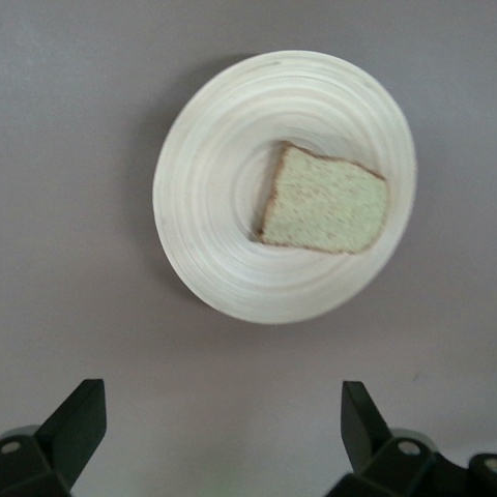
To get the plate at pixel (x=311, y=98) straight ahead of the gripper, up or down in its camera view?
up
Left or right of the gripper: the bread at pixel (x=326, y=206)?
right
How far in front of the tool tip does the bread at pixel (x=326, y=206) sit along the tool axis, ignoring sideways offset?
about 30.9 cm
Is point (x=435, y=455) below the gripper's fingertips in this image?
yes
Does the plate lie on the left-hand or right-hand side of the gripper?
right
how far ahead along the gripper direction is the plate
about 27.9 cm
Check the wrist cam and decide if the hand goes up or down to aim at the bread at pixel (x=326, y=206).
up
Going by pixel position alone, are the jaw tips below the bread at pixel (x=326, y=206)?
yes
